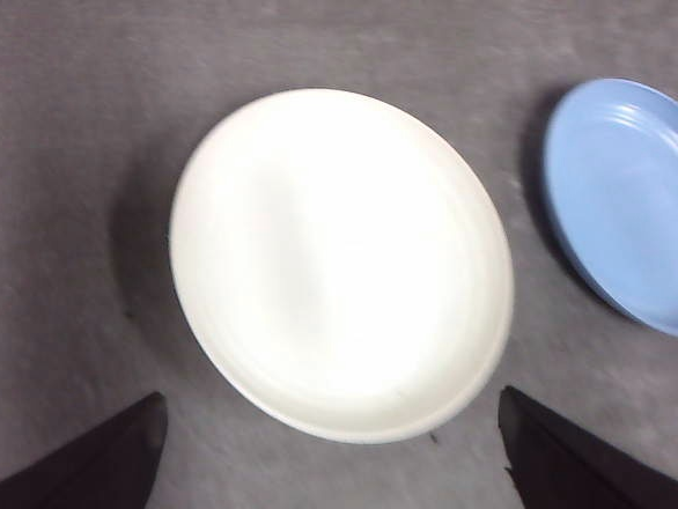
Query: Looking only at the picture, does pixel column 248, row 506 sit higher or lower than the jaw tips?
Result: lower
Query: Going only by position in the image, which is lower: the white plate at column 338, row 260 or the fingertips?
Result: the fingertips
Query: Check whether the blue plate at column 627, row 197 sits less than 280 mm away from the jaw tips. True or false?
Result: false
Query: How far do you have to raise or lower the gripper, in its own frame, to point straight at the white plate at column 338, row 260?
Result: 31 mm down
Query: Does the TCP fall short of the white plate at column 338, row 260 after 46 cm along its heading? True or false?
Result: false
